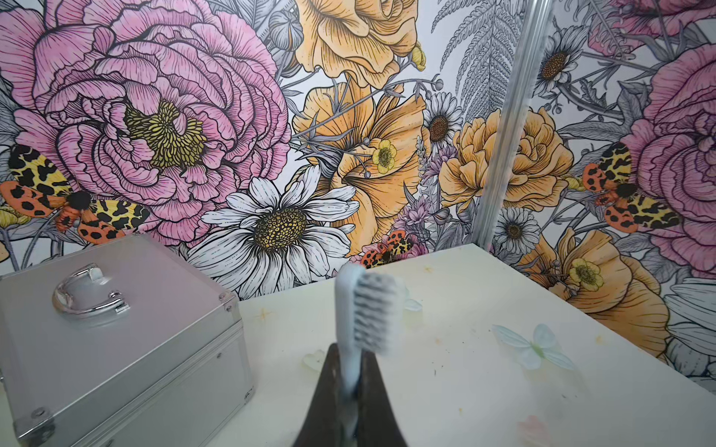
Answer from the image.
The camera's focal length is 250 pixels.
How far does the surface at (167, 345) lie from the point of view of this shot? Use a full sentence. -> In camera coordinates, the surface at (167, 345) has a depth of 22.6 cm.
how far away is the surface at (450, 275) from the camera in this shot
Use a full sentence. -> Relative to the camera, the surface at (450, 275) sits at a depth of 58.9 cm.
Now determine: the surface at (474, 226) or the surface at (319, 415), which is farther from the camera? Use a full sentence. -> Ranking the surface at (474, 226) and the surface at (319, 415) by depth, the farther comes out as the surface at (474, 226).
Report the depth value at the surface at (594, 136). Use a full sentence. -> The distance from the camera to the surface at (594, 136) is 48.9 cm.
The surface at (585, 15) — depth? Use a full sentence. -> In camera coordinates, the surface at (585, 15) has a depth of 47.6 cm.
